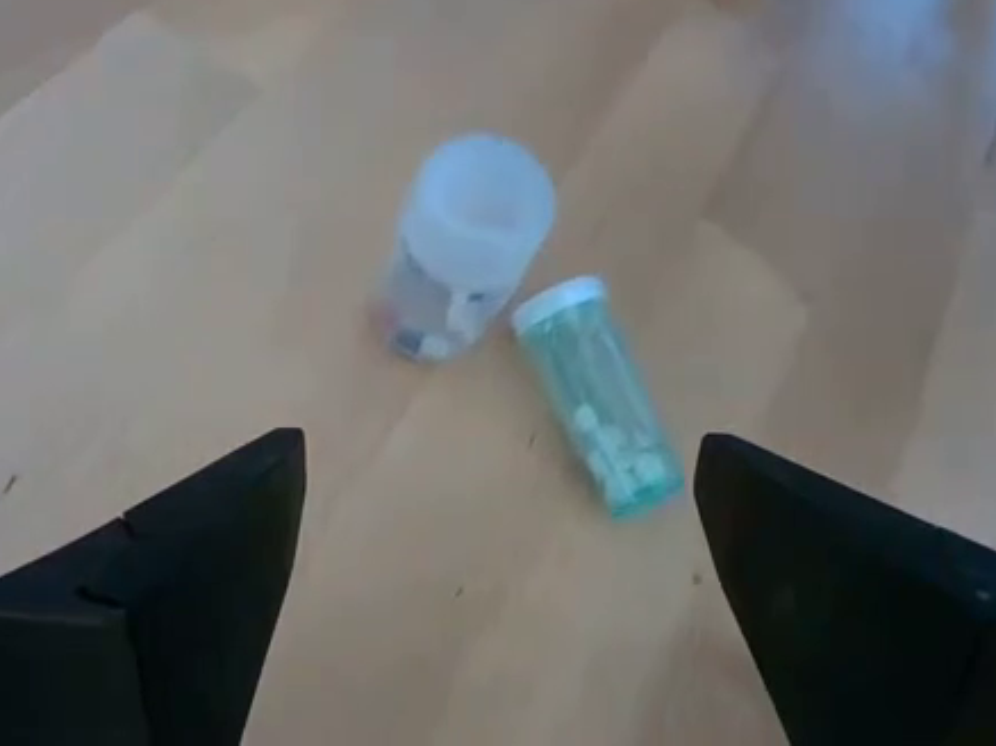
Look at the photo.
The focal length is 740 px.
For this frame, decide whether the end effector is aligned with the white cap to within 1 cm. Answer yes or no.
No
